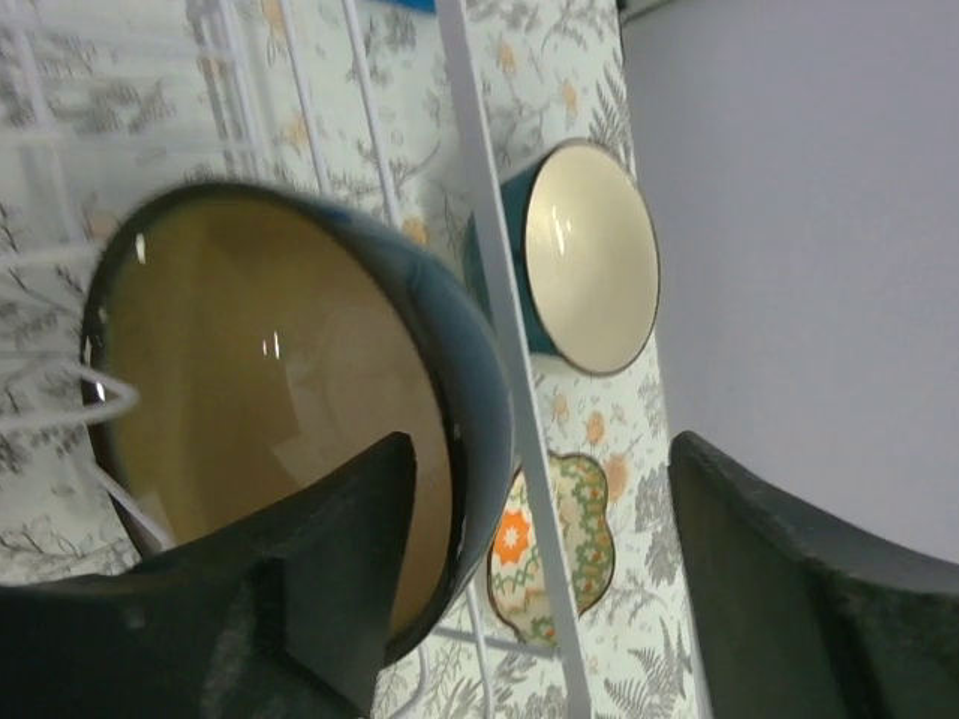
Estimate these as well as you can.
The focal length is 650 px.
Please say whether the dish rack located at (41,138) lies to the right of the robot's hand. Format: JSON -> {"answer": false}
